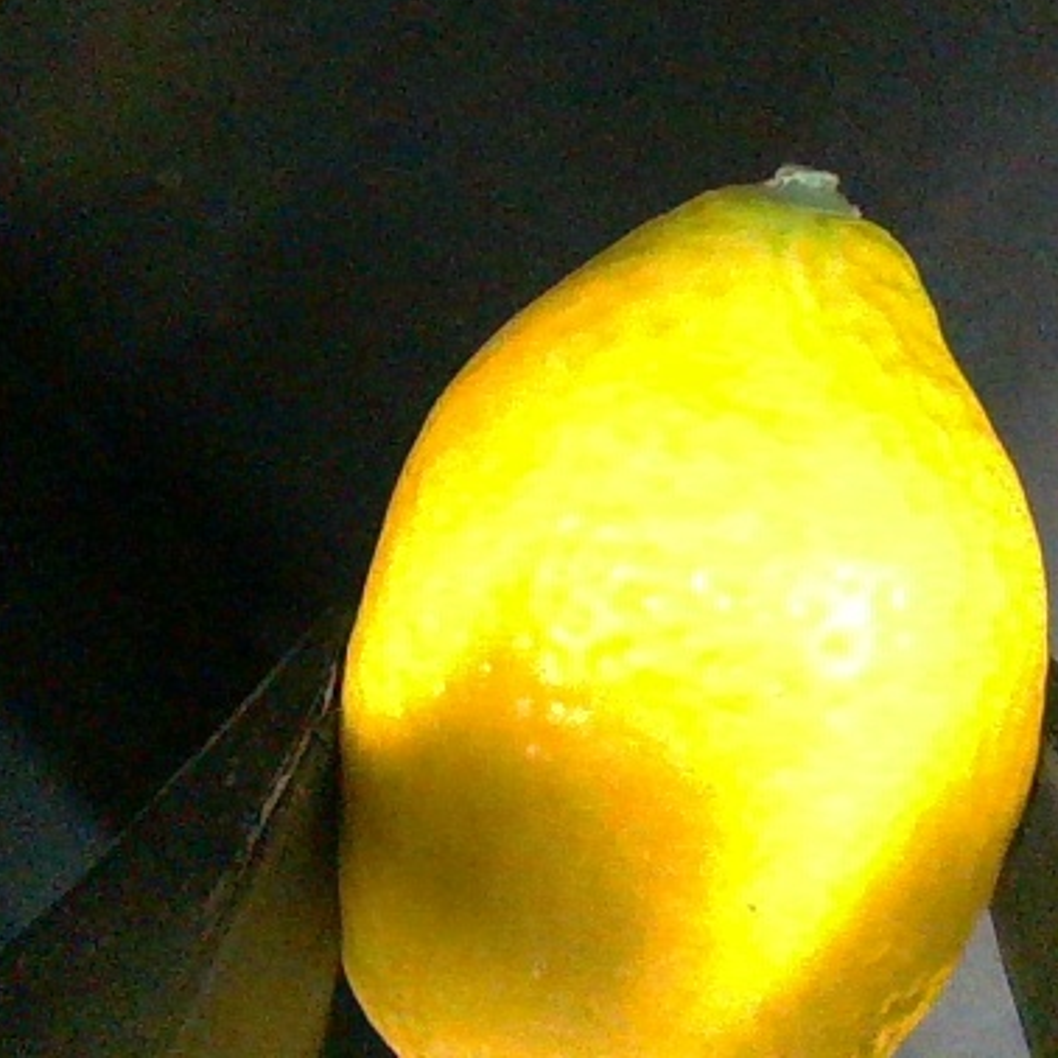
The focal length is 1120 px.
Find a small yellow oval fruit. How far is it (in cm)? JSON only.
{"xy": [695, 667], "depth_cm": 6.8}
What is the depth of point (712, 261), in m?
0.08
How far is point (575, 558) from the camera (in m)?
0.07
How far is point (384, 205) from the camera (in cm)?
22.4
